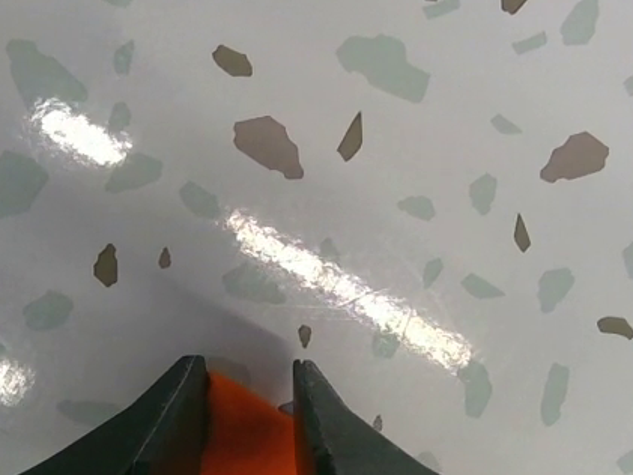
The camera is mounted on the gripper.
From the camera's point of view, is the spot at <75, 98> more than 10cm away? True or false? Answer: True
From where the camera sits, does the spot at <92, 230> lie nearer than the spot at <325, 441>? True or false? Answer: False
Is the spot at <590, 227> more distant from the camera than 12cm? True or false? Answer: True
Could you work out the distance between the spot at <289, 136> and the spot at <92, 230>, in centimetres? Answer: About 5.5cm
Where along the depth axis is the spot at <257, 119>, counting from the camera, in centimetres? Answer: About 14.9cm
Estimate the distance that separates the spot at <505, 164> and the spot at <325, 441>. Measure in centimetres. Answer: About 10.7cm
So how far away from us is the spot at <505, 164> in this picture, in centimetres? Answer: About 16.8cm
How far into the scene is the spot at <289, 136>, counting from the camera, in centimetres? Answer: About 15.2cm
